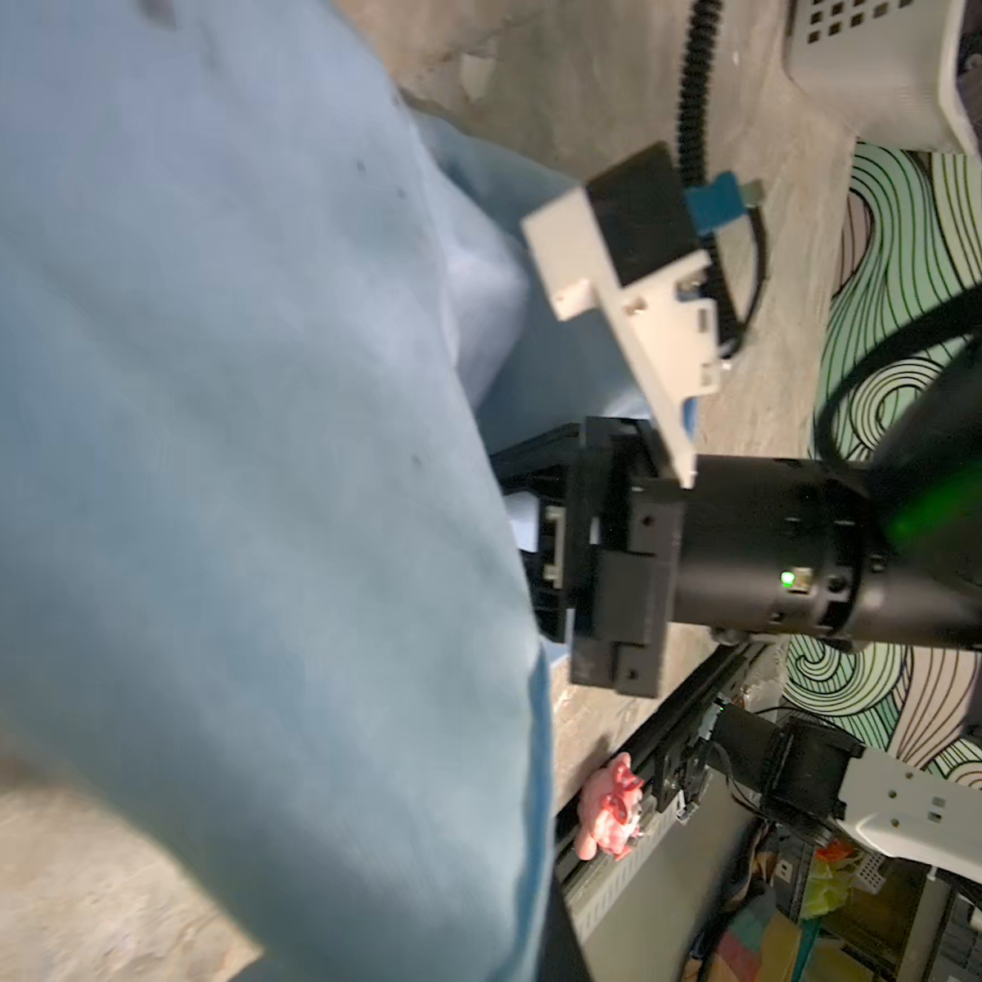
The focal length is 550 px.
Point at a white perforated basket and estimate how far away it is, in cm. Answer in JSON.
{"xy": [872, 52], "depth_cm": 35.1}
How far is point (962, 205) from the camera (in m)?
0.575
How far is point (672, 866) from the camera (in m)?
0.590
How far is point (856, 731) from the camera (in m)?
0.757
